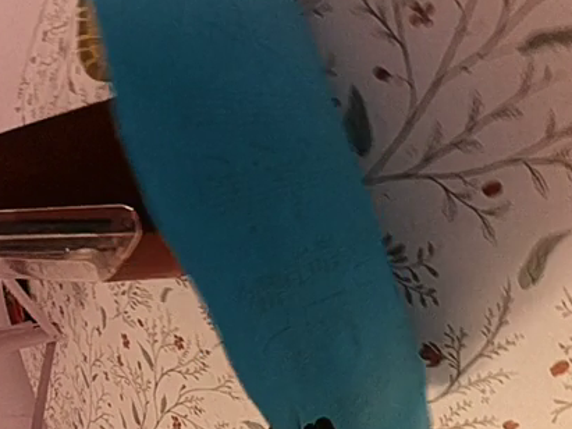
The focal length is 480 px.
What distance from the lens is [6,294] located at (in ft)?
2.549

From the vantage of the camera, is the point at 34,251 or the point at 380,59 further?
the point at 34,251

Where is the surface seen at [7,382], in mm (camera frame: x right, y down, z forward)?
(-586, 358, 841)

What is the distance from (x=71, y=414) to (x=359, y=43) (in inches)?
26.53

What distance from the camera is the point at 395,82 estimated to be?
199 millimetres

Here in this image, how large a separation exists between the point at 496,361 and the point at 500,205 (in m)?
0.066

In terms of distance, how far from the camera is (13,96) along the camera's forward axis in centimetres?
62.6

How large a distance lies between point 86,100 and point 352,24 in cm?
32.1

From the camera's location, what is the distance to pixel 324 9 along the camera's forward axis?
0.219 metres

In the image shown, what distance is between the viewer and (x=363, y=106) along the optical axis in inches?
8.35

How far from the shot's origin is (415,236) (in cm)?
20.2

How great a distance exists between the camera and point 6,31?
1.710 ft

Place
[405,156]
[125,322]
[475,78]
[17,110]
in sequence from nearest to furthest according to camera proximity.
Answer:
1. [475,78]
2. [405,156]
3. [125,322]
4. [17,110]

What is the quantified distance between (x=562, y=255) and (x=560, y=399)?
6.0 cm

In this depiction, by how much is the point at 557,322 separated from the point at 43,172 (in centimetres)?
24.8

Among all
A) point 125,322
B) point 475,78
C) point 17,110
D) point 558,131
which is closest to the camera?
point 558,131

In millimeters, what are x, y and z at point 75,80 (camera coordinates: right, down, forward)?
(-221, -139, 451)

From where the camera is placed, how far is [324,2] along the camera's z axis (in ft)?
0.717

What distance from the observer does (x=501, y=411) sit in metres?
0.179

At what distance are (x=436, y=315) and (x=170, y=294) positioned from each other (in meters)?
0.219

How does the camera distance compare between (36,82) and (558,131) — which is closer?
(558,131)

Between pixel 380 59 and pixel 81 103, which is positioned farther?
pixel 81 103

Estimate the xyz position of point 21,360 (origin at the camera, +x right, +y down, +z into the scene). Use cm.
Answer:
(-57.2, 31.9, 88.9)
